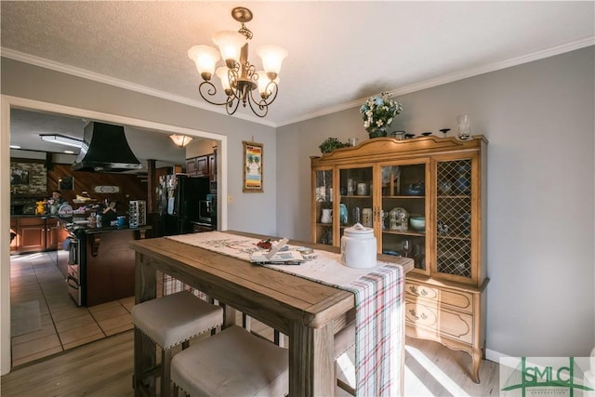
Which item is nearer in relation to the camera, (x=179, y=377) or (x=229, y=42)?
(x=179, y=377)

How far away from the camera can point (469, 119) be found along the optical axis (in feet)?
6.68

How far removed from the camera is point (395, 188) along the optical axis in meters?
2.32

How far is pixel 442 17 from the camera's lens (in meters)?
1.49

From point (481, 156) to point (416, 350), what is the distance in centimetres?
167

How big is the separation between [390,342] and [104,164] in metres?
3.73

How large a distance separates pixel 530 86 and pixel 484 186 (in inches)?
31.7

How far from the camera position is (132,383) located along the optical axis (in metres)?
1.73

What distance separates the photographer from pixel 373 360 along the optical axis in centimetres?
98

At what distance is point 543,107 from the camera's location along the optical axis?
184 centimetres

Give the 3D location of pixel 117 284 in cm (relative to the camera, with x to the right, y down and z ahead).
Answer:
(-224, 107, 313)

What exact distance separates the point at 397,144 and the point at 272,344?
1832 mm

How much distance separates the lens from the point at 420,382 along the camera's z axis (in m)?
1.77

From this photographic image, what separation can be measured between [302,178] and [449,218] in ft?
6.10

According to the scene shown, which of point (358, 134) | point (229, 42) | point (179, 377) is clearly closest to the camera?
point (179, 377)

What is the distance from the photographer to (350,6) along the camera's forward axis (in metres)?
1.41

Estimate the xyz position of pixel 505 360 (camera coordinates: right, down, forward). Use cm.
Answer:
(164, 127, 198)

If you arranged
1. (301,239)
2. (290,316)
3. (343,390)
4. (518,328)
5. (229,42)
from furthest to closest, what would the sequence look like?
(301,239), (518,328), (343,390), (229,42), (290,316)

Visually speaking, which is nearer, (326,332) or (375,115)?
(326,332)

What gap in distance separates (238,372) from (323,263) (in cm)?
56

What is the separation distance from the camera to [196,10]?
144cm

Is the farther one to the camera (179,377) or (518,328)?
(518,328)

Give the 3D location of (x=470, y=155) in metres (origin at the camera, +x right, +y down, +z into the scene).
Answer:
(1.29, -0.32, 1.86)
